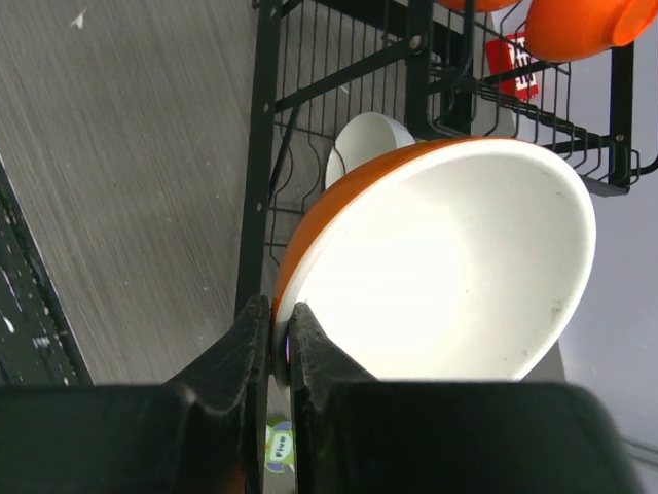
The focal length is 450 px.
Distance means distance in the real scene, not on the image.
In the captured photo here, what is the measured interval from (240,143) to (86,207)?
0.551ft

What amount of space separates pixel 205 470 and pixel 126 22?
0.462 metres

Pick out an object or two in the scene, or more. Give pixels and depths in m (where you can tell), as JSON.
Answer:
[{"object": "rack", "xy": [263, 154], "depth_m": 0.417}, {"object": "red tag", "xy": [503, 55]}]

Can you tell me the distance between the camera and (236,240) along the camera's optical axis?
18.30 inches

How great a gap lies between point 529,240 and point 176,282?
1.121 feet

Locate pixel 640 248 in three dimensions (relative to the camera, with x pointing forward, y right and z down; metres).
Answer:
(0.700, 0.459, 0.003)

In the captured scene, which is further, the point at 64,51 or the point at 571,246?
the point at 64,51

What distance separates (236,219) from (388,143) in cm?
17.3

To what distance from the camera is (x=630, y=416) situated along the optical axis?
0.798 m

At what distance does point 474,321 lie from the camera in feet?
0.632

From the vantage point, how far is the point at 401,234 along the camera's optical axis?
0.178 m

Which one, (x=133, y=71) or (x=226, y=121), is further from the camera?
(x=226, y=121)

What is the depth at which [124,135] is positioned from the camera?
39.8cm

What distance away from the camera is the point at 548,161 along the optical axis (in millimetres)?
133

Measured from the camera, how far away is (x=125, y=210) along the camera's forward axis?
39.8 centimetres

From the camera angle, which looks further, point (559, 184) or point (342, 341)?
point (342, 341)

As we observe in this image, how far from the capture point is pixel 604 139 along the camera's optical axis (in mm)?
438

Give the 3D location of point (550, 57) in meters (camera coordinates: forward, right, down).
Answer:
(0.404, 0.190, -0.164)
